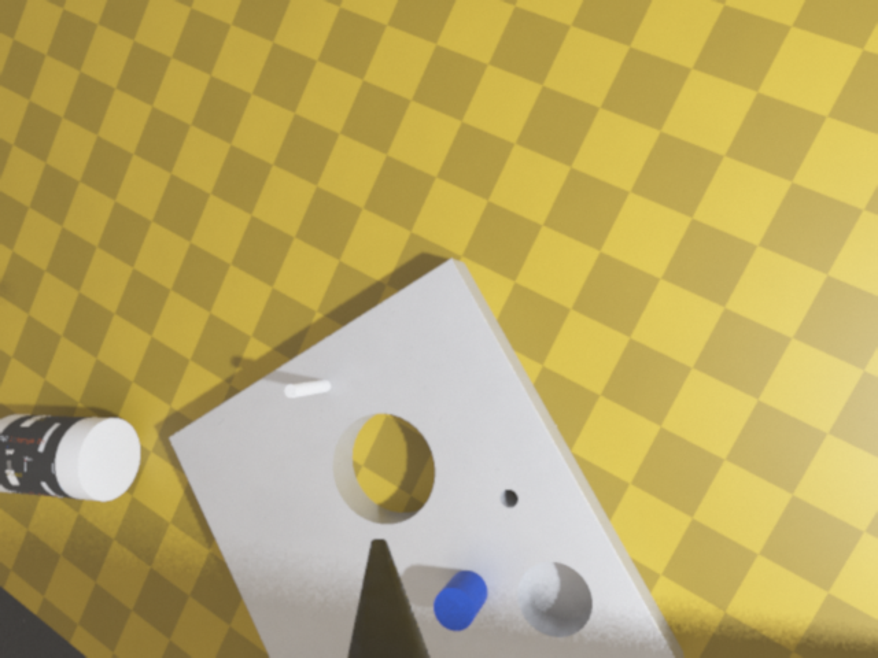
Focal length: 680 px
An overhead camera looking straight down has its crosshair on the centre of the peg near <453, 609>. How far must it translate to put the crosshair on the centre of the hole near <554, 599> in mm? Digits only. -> 39
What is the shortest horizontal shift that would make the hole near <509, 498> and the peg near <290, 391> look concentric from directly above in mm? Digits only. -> 104
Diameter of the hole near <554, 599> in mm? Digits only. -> 33
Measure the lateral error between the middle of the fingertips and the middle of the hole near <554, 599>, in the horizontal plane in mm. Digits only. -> 90
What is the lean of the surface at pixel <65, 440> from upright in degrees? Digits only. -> 56
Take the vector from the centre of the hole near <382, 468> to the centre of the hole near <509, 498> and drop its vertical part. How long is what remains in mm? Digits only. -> 62
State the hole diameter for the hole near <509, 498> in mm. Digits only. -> 9
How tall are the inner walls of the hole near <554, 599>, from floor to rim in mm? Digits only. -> 20
